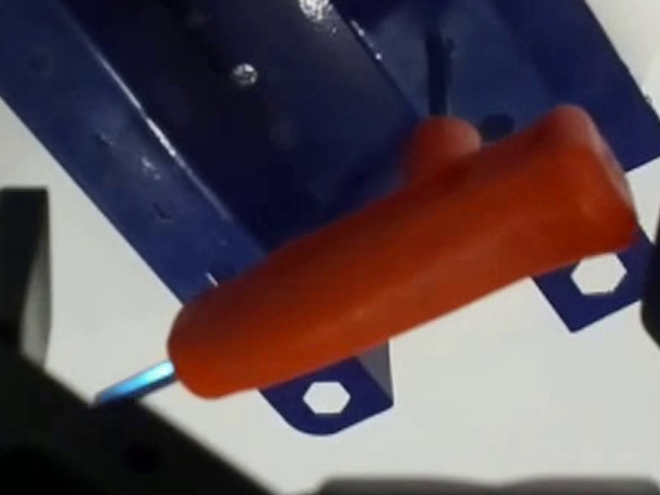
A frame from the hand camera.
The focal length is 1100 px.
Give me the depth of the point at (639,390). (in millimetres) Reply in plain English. From the viewpoint of this photo, the point at (639,390) is 366 mm away.
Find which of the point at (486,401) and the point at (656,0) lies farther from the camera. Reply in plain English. Between the point at (486,401) and the point at (656,0), the object deeper in the scene is the point at (486,401).
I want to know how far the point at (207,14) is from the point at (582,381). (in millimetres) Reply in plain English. The distance separating the point at (207,14) and the point at (582,381) is roughly 176 mm.
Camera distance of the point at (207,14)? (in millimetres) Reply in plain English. The distance from the camera to the point at (207,14) is 266 mm.
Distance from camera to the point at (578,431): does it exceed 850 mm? No
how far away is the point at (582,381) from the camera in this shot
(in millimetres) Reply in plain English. The depth of the point at (582,381) is 364 mm.
